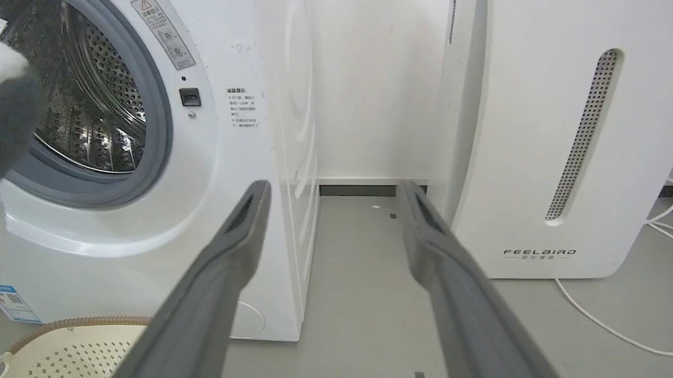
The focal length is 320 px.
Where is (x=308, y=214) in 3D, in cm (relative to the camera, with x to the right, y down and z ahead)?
(-6.3, 5.7, 72.1)

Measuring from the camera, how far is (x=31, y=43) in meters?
0.56

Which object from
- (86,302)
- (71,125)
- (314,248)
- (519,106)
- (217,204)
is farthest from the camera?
(314,248)

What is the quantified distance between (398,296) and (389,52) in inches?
23.38

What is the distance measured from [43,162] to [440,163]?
2.440ft

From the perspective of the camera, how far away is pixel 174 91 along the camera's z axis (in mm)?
374

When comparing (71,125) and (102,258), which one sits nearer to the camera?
(102,258)

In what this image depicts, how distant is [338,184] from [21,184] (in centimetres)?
74.9

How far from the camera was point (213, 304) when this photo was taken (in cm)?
7.3

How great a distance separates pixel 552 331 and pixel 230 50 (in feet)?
2.49

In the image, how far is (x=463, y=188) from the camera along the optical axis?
612 millimetres

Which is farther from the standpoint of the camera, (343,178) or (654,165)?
(343,178)

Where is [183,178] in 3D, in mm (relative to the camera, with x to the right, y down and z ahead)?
(-214, -14, 440)

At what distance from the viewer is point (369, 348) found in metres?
0.62

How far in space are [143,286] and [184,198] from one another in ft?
0.67

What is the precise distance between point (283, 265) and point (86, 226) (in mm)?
326

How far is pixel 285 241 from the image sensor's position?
18.75 inches

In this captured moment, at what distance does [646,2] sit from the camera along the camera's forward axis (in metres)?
0.41

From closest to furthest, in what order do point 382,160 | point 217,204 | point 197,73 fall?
point 197,73, point 217,204, point 382,160

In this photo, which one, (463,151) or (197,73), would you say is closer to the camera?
(197,73)

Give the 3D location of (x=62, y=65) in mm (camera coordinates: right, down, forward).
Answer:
(-613, -275, 669)

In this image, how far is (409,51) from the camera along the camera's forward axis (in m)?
0.80

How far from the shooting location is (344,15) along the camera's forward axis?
30.19 inches
